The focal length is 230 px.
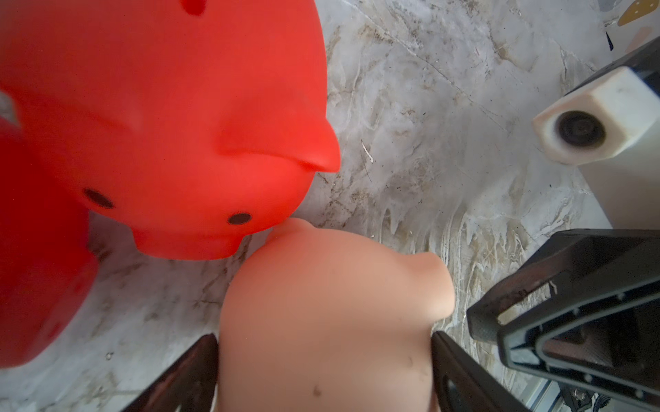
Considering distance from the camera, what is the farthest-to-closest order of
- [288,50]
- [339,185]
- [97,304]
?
[339,185] → [97,304] → [288,50]

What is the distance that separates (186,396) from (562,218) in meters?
0.420

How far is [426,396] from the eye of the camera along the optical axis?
7.9 centimetres

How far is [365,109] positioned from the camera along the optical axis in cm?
19.1

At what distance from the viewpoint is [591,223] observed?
0.328 metres

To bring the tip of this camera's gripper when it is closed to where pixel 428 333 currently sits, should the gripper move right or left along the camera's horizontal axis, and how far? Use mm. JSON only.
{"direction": "right", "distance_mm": 38}

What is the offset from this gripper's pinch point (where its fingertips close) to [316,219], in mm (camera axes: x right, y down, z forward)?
(-8, -47, 77)

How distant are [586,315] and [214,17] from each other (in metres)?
0.165

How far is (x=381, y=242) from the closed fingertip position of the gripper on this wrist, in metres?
0.113

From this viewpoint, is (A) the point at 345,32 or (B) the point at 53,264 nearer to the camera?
(B) the point at 53,264

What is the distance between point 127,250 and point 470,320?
193mm

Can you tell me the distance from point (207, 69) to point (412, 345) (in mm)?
101

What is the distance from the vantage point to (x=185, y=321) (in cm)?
14.0

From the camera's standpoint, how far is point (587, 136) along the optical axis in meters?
0.116

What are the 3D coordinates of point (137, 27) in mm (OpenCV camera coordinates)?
(-43, -40, 53)

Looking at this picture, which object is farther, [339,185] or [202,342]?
[339,185]

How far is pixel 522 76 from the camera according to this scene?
274mm

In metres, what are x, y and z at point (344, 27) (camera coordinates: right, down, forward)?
(0.015, -0.140, 0.185)

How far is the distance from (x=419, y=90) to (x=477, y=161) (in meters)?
0.096

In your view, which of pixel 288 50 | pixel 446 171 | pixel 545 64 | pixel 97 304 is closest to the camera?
pixel 288 50

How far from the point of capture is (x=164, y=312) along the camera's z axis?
0.446 ft

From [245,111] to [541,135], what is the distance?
160 mm

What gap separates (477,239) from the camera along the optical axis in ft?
0.784

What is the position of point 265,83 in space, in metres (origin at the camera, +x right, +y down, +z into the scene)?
(-0.018, -0.036, 0.069)

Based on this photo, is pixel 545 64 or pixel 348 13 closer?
pixel 348 13

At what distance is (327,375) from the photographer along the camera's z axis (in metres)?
0.073

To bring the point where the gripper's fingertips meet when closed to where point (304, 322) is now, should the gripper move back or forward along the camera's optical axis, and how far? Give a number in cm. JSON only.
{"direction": "back", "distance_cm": 1.8}
